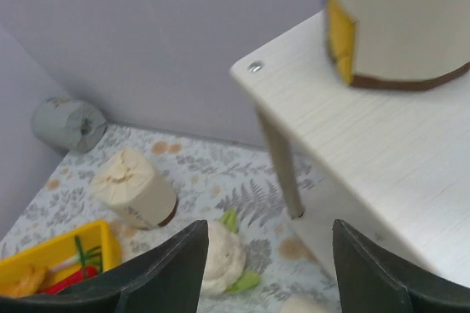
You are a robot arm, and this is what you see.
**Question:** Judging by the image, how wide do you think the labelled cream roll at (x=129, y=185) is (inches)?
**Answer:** 4.1 inches.

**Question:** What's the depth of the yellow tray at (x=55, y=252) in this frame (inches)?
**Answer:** 23.7 inches.

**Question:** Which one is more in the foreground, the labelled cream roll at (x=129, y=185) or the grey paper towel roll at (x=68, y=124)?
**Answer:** The labelled cream roll.

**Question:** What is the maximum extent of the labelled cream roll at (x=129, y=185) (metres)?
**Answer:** 0.151 metres.

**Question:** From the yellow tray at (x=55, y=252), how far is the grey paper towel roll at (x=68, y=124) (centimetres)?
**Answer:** 28.2 centimetres.

